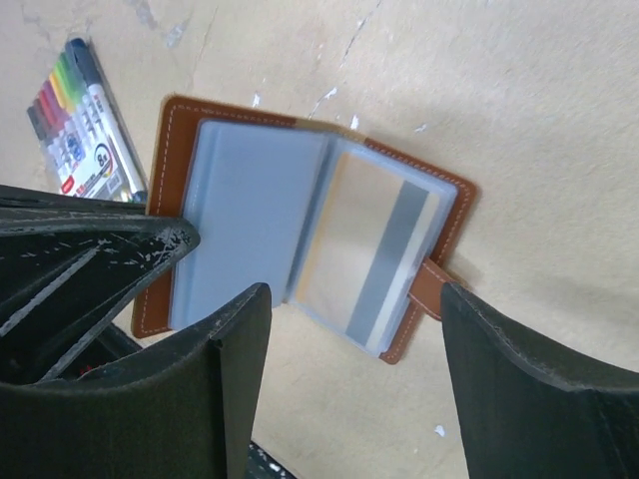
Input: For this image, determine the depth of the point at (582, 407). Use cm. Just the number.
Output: 5.2
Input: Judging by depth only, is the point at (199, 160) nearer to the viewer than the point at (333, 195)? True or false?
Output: true
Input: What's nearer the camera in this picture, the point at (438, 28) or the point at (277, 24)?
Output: point at (438, 28)
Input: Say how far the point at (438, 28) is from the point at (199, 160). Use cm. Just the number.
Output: 11.8
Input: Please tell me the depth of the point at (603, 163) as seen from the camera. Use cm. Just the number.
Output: 15.7
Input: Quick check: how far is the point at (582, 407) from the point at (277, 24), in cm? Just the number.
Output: 24.4
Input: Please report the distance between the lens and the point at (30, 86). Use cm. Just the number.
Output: 43.0
